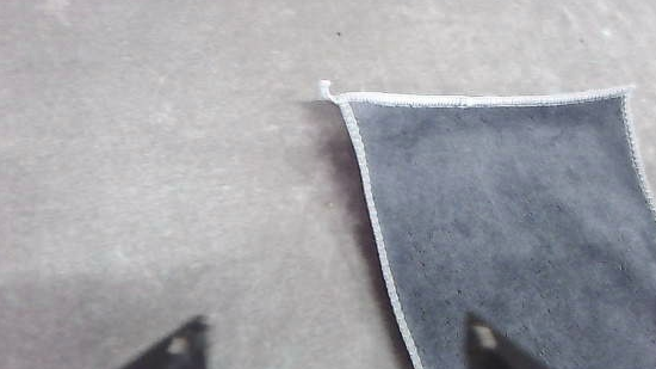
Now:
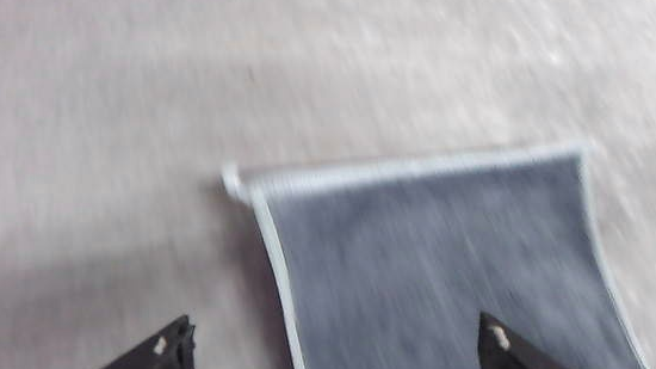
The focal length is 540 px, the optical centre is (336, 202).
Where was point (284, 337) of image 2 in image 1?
[364, 207]
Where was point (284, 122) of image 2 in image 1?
[364, 67]
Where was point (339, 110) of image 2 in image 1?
[408, 61]
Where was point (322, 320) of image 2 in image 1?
[393, 201]
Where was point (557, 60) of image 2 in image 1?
[609, 34]
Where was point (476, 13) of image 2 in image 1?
out of view
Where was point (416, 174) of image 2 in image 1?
[472, 111]
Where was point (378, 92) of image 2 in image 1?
[440, 50]
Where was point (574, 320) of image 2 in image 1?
[619, 234]
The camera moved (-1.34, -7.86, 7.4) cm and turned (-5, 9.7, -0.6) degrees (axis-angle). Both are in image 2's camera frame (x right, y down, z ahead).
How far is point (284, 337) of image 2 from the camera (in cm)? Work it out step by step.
In image 1: (364, 207)
Lens distortion: small
Corrected for the turn = (364, 207) rotated by (5, -9.7, 0.6) degrees = (272, 159)
Parallax in y = 159 - 337 = -178 px
Pixels from centre = 159 - 202 = -43 px
Depth = (focal length * move down - pixels from centre * move ahead) / parallax = (540 * (-7.86) - (-43) * 7.4) / (-178) = (-4244.4 - (-318.2)) / (-178) = -3926.2 / (-178) = 22.1 cm
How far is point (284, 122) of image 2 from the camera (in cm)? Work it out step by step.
In image 1: (364, 67)
Lens distortion: small
Corrected for the turn = (364, 67) rotated by (5, -9.7, 0.6) degrees = (273, 15)
Parallax in y = 15 - 122 = -107 px
Pixels from centre = 15 - 202 = -187 px
Depth = (focal length * move down - pixels from centre * move ahead) / parallax = (540 * (-7.86) - (-187) * 7.4) / (-107) = (-4244.4 - (-1383.8)) / (-107) = -2860.6 / (-107) = 26.7 cm
